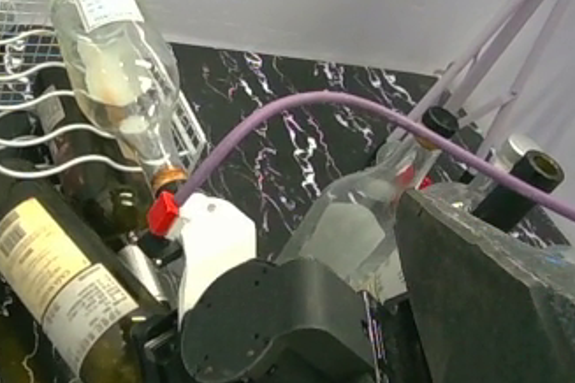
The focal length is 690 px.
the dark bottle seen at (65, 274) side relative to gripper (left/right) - Left
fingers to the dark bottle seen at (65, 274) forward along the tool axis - 143 mm
